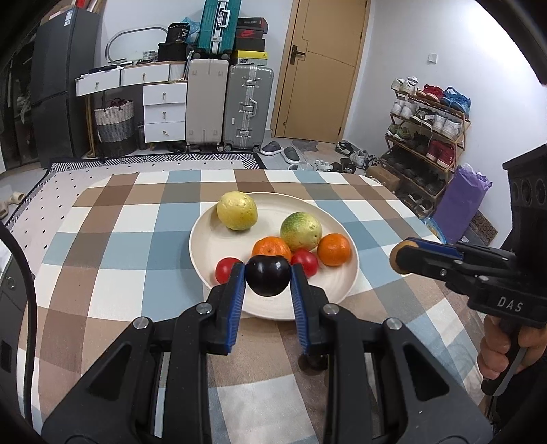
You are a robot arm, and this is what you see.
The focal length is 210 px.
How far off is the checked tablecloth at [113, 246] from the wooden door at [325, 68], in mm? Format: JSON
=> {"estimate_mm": 2391}
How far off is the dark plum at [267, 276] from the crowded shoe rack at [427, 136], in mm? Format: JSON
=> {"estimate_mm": 1776}
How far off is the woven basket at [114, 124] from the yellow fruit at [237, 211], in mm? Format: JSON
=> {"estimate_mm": 1639}
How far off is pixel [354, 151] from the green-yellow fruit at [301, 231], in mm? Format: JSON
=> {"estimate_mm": 2173}
